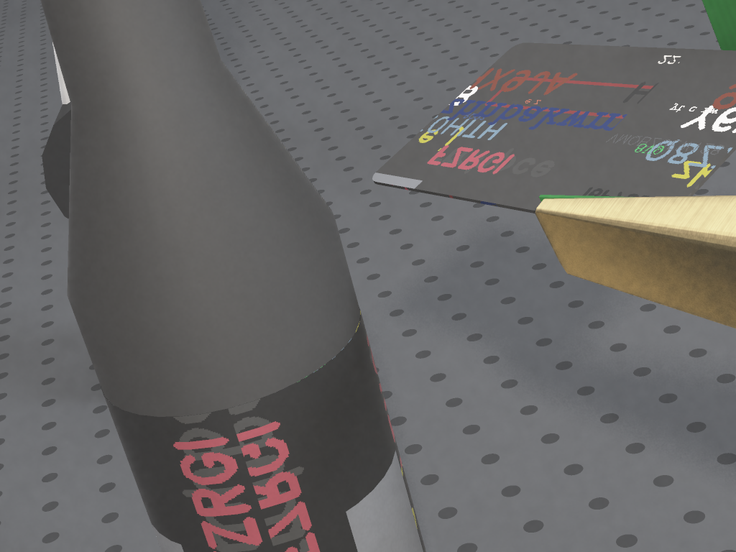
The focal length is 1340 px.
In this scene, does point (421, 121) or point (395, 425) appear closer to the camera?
point (395, 425)

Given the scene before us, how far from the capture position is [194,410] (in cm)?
27.4

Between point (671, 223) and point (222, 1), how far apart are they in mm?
1069

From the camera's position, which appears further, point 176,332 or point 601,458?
point 601,458

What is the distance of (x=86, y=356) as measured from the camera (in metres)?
0.597

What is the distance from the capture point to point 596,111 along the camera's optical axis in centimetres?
28.0

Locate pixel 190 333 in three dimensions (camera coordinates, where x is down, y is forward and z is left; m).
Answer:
(0.011, 0.266, 0.035)

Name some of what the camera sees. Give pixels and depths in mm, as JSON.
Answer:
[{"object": "card", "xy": [577, 127], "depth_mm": 278}]

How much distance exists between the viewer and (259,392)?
273 millimetres

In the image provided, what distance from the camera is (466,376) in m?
0.499

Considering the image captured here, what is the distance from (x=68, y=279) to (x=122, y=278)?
2.3cm

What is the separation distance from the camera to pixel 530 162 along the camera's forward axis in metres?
0.276

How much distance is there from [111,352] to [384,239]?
367mm

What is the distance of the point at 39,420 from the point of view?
551 mm

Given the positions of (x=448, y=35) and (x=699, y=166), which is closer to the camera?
(x=699, y=166)

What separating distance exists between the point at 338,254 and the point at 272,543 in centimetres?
6.3

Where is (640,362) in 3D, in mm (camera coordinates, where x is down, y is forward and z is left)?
(31, 478, -97)

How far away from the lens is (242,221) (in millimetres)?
266
